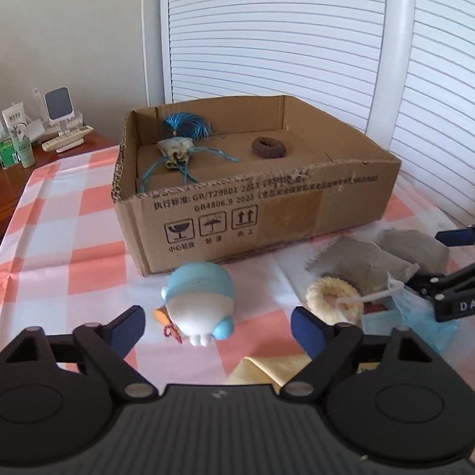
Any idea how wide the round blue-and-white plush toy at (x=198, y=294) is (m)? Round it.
0.04m
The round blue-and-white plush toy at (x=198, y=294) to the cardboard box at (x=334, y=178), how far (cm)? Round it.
14cm
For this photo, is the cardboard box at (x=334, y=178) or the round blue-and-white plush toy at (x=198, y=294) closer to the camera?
the round blue-and-white plush toy
